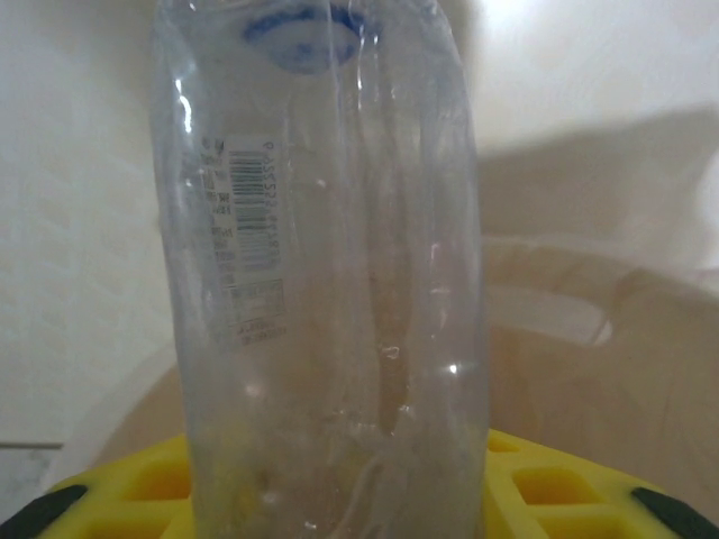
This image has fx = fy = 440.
Prompt: Camera-to-pixel column 454, row 35 range (cm)? No need to be exact. Tell me briefly.
Response: Close to 22 cm.

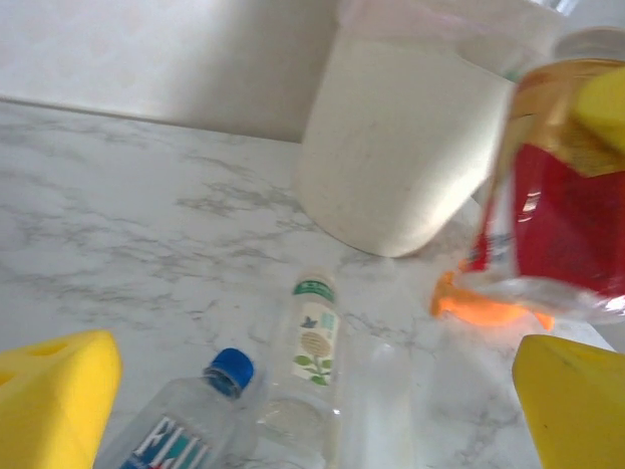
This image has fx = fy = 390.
Prompt: Camera-to-pixel column 135, row 56 range (cm)? No need to be exact. Tell me briefly.
Response: Close to 48 cm.

